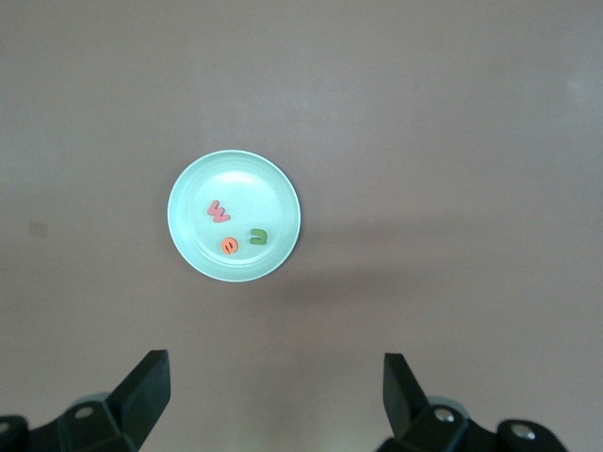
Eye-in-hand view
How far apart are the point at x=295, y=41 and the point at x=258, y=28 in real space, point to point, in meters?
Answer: Approximately 0.056 meters
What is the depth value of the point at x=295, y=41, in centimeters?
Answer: Approximately 52.2 centimeters
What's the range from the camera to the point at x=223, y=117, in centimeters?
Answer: Approximately 54.2 centimeters
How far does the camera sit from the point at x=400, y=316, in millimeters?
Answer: Approximately 585 millimeters
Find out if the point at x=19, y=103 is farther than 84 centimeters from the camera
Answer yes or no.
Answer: No
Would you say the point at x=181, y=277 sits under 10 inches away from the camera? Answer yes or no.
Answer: No
